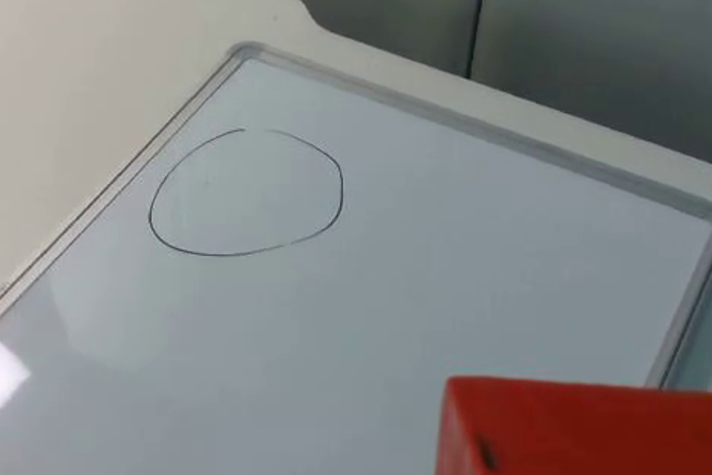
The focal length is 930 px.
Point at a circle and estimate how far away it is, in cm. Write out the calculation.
Location: (247, 192)
Edge pixels: (155, 193), (343, 193)
Size in pixels = 343 − 155 = 188 px
True size ≈ 13.0 cm
Distance from the camera = focal length × true size / size in pixels = 930 × 13.0 / 188 = 64.3 cm
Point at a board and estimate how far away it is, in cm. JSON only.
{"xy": [262, 394], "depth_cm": 54.7}
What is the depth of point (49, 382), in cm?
55.6
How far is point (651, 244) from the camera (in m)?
0.61
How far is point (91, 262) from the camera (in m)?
0.61
